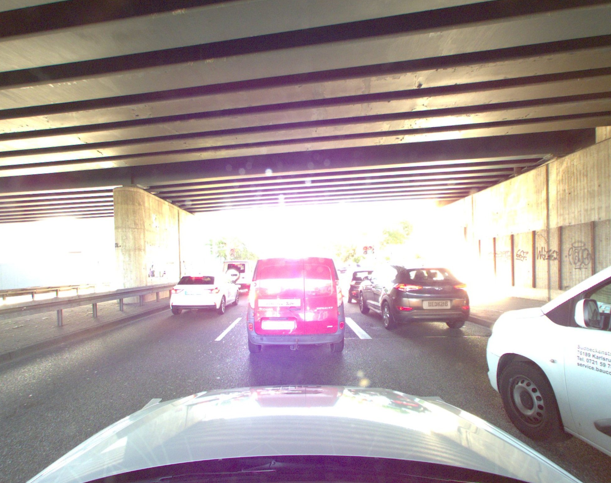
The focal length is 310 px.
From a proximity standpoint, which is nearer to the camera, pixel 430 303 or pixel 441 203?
pixel 430 303

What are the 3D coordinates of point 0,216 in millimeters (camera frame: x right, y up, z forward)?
(-20292, 1614, 19527)

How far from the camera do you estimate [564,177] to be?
10.2 m

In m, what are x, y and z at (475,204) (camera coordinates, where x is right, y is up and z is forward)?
(7.95, 1.65, 15.06)

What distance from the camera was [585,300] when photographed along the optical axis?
226 cm

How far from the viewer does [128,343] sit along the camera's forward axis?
608cm

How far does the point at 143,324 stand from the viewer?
8.27 metres

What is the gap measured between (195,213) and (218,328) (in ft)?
45.8

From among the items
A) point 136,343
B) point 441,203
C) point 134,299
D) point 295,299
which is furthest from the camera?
point 441,203

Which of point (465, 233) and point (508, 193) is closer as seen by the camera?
point (508, 193)

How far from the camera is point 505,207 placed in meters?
12.8

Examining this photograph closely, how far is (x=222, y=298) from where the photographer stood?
10046mm

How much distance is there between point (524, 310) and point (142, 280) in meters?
13.0

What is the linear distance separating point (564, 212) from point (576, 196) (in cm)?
56

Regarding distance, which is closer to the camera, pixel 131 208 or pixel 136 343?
pixel 136 343

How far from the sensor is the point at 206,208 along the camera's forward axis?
18906 millimetres

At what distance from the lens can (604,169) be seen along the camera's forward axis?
893 cm

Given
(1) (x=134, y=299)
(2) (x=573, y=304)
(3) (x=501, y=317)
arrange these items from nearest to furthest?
1. (2) (x=573, y=304)
2. (3) (x=501, y=317)
3. (1) (x=134, y=299)

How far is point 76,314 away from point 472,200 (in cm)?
1686

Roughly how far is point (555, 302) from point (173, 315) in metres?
9.88

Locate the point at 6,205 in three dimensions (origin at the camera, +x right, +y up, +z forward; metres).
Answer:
(-16.28, 1.90, 16.07)

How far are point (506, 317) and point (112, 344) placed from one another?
6818 mm

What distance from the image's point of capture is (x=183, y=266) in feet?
55.4
